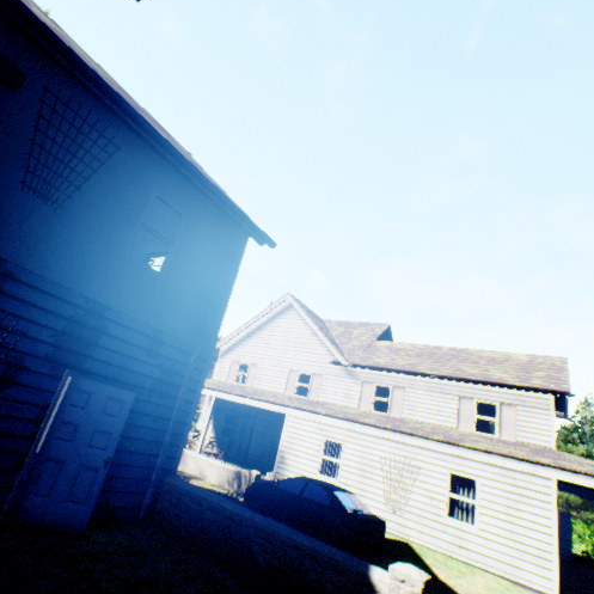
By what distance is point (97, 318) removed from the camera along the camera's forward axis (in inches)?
261

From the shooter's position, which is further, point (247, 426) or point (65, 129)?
point (247, 426)

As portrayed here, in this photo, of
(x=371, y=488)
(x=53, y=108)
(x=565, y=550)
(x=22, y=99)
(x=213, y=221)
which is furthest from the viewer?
(x=565, y=550)

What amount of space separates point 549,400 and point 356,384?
9.00 meters

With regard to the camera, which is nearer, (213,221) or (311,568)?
(311,568)

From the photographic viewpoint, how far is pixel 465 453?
14.6 metres

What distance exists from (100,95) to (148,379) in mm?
5420

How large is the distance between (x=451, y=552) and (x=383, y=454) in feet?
11.6

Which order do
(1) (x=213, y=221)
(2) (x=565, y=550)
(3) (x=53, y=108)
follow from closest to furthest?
1. (3) (x=53, y=108)
2. (1) (x=213, y=221)
3. (2) (x=565, y=550)

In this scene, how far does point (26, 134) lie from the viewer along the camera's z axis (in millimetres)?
5492

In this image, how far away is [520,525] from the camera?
43.4 feet

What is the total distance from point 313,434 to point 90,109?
15320mm

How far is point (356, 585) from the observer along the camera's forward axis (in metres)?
5.75

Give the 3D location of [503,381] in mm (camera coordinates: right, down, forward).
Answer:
(9692, 3934, 19295)

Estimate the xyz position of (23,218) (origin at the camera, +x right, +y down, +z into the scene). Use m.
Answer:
(-4.24, -1.22, 5.52)

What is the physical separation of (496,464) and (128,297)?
44.1 ft

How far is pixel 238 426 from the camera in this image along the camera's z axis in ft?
83.9

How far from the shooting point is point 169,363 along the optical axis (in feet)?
26.4

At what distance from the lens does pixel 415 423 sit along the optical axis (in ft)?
63.0

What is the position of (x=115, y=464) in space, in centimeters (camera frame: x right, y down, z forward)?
(-338, 307, 706)

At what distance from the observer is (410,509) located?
48.5 feet

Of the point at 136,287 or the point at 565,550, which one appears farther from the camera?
the point at 565,550

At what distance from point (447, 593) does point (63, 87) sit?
14792 mm
